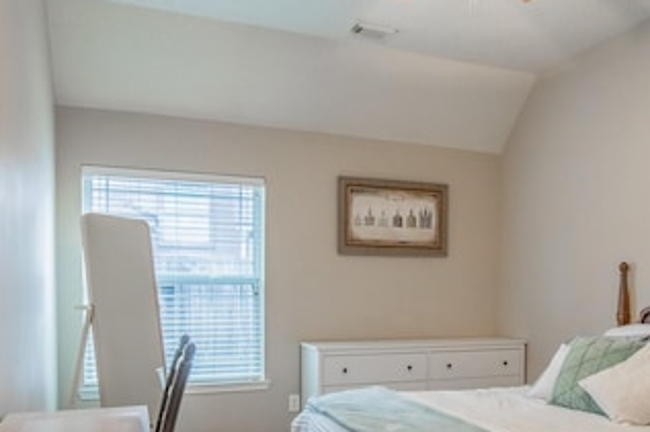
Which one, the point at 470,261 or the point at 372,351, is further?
the point at 470,261

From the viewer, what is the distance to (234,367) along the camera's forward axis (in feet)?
14.4

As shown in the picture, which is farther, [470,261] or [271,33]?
[470,261]

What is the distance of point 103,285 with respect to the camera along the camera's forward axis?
3.09 metres

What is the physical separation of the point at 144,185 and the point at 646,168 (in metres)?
3.21

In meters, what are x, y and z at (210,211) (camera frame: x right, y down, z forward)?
(-0.78, -0.01, 4.48)

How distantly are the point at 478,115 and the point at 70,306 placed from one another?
3.19m

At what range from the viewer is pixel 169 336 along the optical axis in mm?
4292

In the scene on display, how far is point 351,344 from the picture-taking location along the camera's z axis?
4183 mm

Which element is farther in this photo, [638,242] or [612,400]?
[638,242]

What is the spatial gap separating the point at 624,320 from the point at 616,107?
1340mm

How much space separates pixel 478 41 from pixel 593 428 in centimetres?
255

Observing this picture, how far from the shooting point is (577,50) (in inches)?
160

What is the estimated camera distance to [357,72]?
4.35m

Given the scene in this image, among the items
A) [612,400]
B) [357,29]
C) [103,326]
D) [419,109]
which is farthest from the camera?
[419,109]

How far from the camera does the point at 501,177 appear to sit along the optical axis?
5.08 meters

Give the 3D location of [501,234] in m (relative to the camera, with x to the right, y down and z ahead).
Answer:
(1.47, 0.16, 5.01)

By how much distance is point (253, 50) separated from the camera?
4.11m

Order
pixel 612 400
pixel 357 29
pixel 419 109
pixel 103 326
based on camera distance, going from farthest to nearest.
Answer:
pixel 419 109 > pixel 357 29 > pixel 103 326 > pixel 612 400

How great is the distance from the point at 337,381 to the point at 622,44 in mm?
2822

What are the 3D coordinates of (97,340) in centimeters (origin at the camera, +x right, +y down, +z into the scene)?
(-108, 62, 308)

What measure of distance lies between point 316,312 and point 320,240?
0.53 m

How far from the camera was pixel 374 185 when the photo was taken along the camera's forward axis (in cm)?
476
